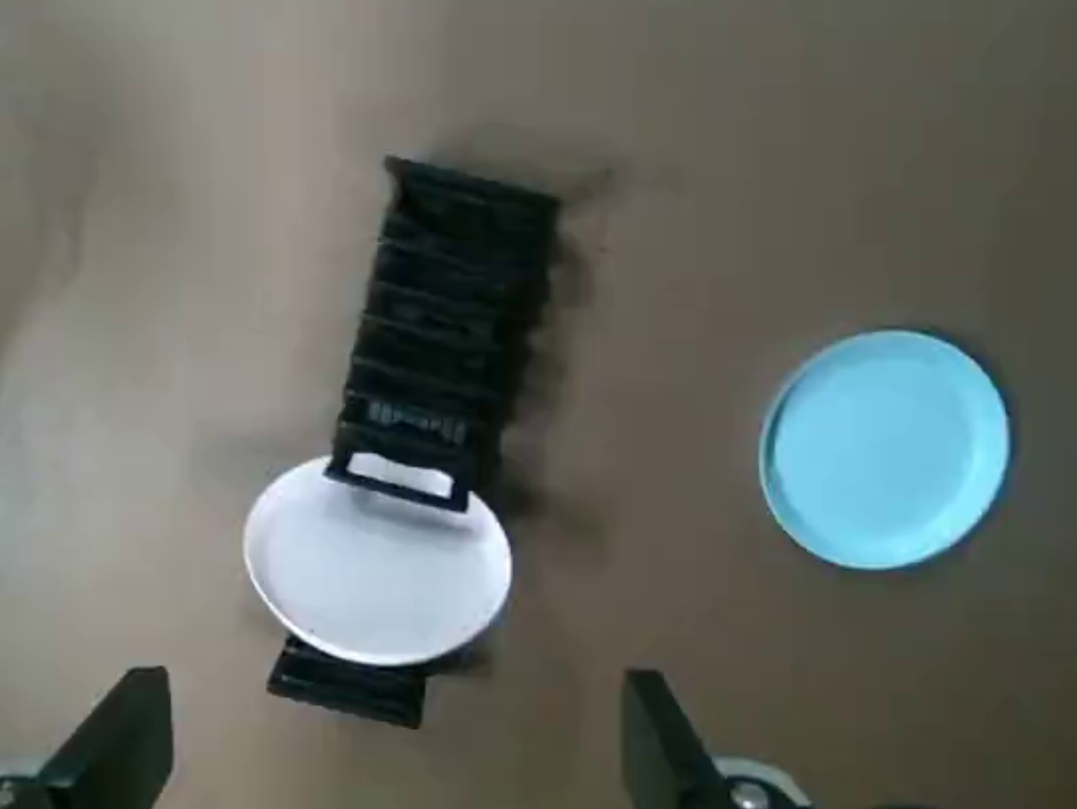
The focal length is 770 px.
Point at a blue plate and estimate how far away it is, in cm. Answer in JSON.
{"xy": [885, 446], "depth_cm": 59.6}
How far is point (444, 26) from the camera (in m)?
0.563
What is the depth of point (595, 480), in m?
0.616
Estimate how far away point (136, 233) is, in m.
0.599
